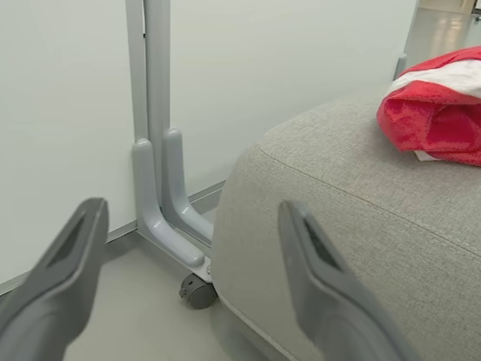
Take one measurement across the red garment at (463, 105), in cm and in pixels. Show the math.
True span ≈ 10.3 cm
Opposite edges: (463, 49), (463, 163)
Span in pixels = 163 - 49 = 114 px
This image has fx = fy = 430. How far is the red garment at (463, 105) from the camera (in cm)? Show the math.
Distance from the camera = focal length * true span / span in pixels = 430 * 10.3 / 114 = 38.9 cm
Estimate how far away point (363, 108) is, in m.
0.522
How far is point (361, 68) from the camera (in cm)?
113.8
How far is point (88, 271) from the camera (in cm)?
8.7
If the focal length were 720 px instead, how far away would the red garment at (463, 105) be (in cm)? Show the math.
Distance from the camera = focal length * true span / span in pixels = 720 * 10.3 / 114 = 65.1 cm
